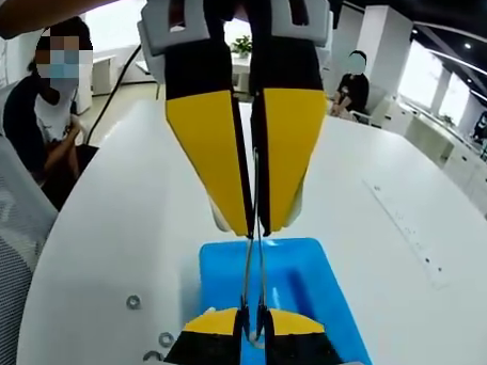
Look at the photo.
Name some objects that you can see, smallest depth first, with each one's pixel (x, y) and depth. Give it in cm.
1. metal nut: [166, 339], 17.1 cm
2. metal nut: [132, 302], 19.0 cm
3. white cabinet: [83, 97], 225.7 cm
4. green potted plant: [241, 46], 246.6 cm
5. white cabinet: [396, 120], 256.2 cm
6. white cabinet: [105, 69], 264.6 cm

